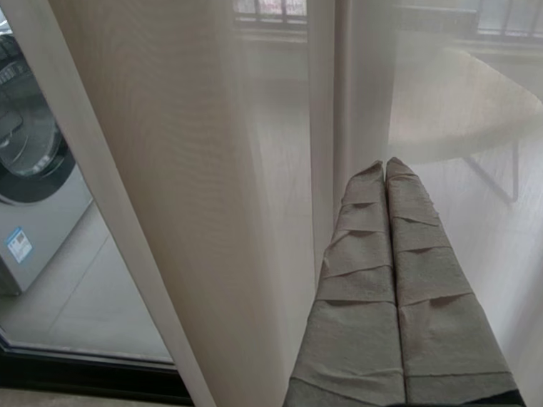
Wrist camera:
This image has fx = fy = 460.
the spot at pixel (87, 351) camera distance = 4.3 feet
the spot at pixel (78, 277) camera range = 4.9 feet
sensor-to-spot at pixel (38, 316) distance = 4.6 feet
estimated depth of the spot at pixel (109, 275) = 4.9 feet
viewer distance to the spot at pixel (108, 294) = 4.7 feet
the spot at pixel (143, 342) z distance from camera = 4.3 feet
